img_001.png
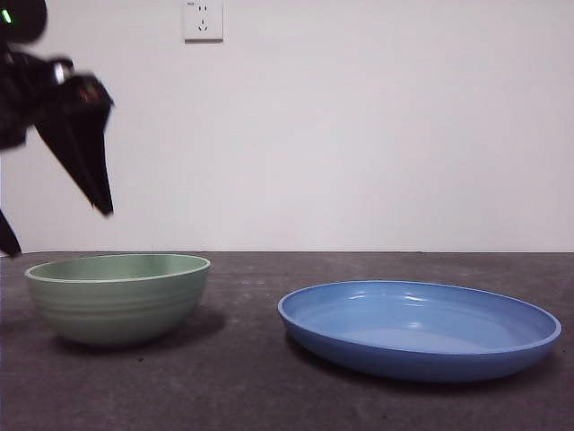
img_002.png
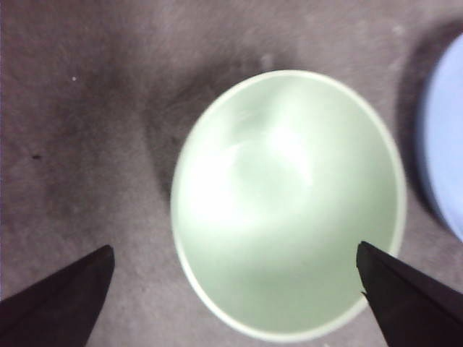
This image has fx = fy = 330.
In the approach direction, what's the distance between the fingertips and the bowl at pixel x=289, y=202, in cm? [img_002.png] about 9.9 cm
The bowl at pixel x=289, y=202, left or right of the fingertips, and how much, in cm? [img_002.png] right: 3.5 cm
